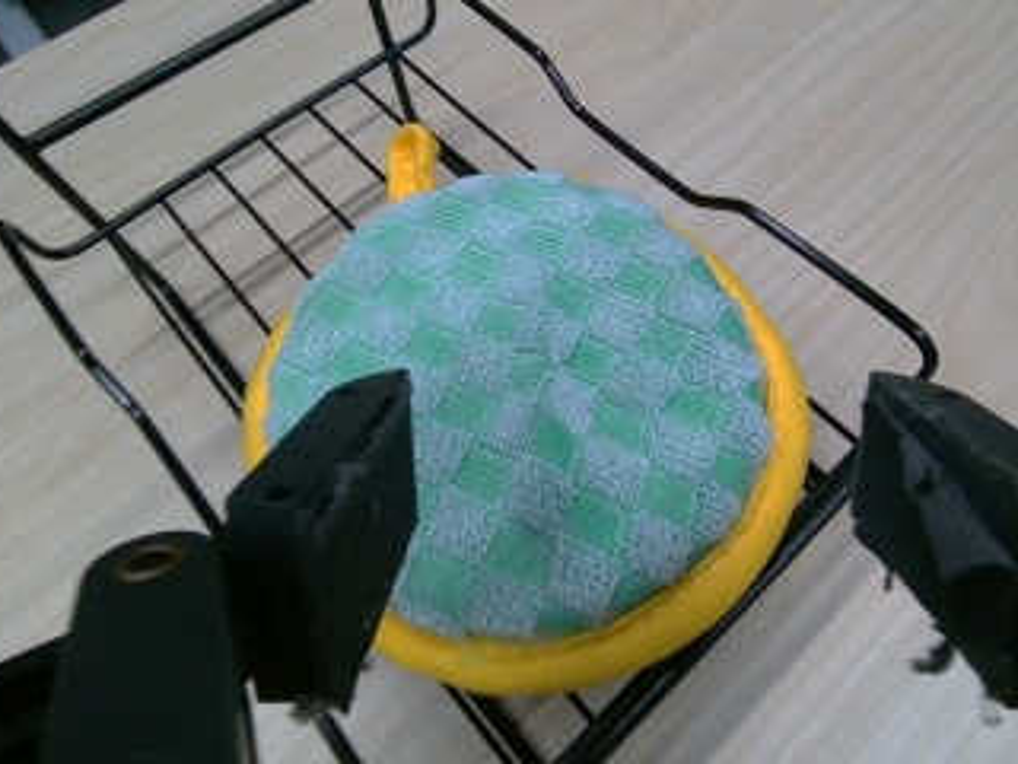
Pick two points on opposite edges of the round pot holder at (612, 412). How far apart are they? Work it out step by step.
Real size ~ 11.3 cm
Edge pixels: (300, 295), (753, 579)
Size in the image = sqrt((753 - 300)**2 + (579 - 295)**2) = 535 px
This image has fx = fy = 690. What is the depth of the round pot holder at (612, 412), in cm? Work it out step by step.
Distance = focal length * real size / size in the image = 690 * 11.3 / 535 = 14.6 cm
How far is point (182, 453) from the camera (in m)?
0.206
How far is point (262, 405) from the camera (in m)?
0.149
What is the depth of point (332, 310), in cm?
15.0
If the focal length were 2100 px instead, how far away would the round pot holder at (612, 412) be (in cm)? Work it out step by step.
Distance = focal length * real size / size in the image = 2100 * 11.3 / 535 = 44.4 cm
